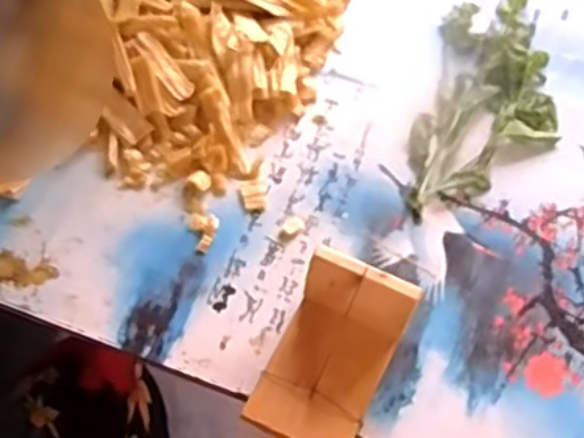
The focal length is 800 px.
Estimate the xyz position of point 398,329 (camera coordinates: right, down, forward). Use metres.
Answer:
(0.072, 0.074, 0.544)

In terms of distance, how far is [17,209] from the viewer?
0.62 m

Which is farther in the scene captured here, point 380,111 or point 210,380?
point 380,111

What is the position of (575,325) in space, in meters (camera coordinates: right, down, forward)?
(0.206, 0.078, 0.598)

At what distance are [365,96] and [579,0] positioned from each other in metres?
0.24

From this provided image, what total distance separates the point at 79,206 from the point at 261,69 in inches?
7.49

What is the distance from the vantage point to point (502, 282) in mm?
608

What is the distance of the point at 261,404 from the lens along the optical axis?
1.760ft

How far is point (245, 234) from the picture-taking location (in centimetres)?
61.5

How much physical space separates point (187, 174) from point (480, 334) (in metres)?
0.25

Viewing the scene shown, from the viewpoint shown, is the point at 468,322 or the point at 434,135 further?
the point at 434,135

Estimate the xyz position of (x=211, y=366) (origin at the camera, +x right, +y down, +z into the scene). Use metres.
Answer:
(-0.057, 0.104, 0.560)

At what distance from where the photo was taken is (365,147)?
66.6 cm

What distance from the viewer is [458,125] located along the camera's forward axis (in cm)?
66.5

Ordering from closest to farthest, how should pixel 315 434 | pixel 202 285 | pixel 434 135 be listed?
pixel 315 434, pixel 202 285, pixel 434 135

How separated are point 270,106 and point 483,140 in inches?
6.92

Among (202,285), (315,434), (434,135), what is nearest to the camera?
(315,434)

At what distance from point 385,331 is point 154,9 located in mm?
343

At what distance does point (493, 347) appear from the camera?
22.85 inches

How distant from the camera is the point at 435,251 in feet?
2.03

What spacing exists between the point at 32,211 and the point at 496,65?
1.341 feet

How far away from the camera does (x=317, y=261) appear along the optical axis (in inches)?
21.47
